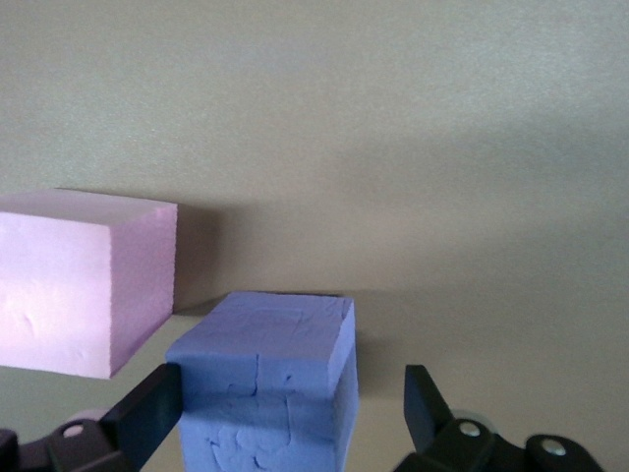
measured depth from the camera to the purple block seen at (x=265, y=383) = 13.9cm
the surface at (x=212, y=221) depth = 18.7cm
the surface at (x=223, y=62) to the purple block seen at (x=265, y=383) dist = 13.8cm
